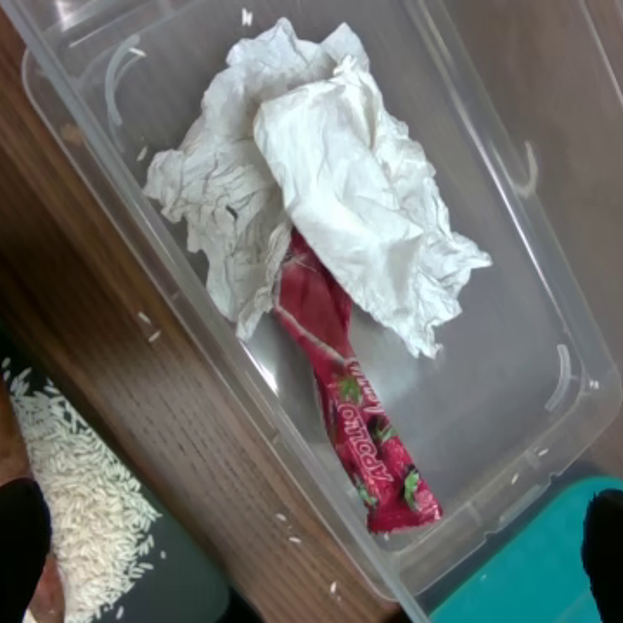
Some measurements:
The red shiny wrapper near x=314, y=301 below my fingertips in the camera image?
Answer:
No.
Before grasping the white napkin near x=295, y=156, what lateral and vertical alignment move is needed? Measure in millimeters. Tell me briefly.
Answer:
Roughly 10 mm left and 30 mm up.
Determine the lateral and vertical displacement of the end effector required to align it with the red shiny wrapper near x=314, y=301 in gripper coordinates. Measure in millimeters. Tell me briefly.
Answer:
Go 3 mm left and 31 mm down.
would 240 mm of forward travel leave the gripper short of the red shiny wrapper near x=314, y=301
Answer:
No.
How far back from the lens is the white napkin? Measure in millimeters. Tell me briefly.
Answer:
220 mm, roughly.
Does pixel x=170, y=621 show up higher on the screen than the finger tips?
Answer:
No.
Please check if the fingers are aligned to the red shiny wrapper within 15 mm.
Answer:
No.
